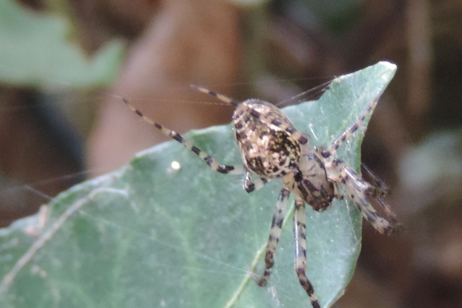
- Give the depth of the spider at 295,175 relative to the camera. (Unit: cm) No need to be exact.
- approximately 4 cm
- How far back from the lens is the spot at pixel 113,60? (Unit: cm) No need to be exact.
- approximately 4 cm
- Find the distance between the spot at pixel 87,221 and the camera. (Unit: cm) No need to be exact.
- approximately 3 cm
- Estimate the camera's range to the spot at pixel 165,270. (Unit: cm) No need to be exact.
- approximately 3 cm
